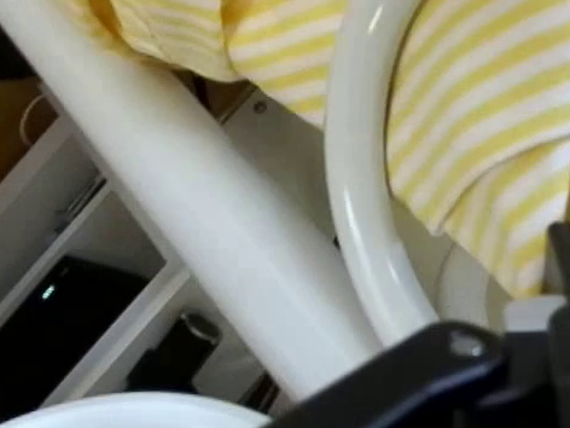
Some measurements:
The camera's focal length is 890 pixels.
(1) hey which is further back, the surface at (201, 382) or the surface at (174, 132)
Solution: surface at (201, 382)
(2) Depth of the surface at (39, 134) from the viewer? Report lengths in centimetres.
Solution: 191
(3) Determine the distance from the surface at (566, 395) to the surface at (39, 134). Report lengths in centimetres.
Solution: 190
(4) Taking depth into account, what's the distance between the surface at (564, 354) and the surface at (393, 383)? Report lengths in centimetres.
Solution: 2
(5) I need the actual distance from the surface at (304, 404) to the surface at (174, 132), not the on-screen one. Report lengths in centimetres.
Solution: 20
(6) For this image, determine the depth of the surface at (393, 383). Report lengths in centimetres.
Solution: 11
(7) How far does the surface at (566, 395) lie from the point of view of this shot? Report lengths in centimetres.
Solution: 10
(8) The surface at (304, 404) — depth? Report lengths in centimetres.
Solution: 11
